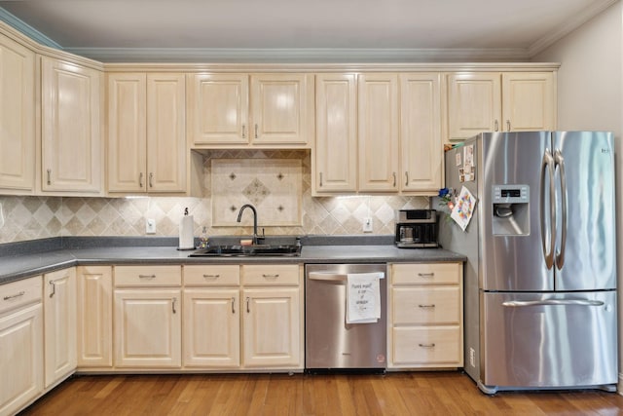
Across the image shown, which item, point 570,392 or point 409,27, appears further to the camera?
point 409,27

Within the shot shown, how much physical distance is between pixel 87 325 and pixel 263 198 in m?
1.64

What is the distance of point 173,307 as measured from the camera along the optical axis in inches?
101

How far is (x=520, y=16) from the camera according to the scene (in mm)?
2703

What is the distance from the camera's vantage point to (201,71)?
287 centimetres

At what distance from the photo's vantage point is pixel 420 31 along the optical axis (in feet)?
9.59

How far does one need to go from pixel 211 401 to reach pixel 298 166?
1.96 meters

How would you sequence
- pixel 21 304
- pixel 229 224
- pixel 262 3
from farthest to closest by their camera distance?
pixel 229 224 > pixel 262 3 > pixel 21 304

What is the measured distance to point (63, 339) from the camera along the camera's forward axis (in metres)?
2.42

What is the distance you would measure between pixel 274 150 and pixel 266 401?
6.55 ft

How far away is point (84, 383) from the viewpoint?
254 centimetres

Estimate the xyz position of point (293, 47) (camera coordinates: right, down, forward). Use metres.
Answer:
(-0.16, -1.43, 3.19)

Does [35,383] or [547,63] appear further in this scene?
[547,63]

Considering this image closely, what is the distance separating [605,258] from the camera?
2.35 metres

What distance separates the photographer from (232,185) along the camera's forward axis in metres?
3.24

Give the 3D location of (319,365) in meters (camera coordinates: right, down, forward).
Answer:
(0.06, 1.14, 2.59)

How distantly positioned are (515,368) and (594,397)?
0.55 meters

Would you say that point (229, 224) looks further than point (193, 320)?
Yes

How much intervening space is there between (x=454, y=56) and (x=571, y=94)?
1020 millimetres

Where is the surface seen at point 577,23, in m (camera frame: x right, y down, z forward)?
(2.02, -1.40, 2.71)

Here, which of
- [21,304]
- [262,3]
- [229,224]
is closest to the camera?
[21,304]

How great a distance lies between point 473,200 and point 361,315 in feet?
3.66

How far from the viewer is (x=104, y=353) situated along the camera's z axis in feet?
8.41
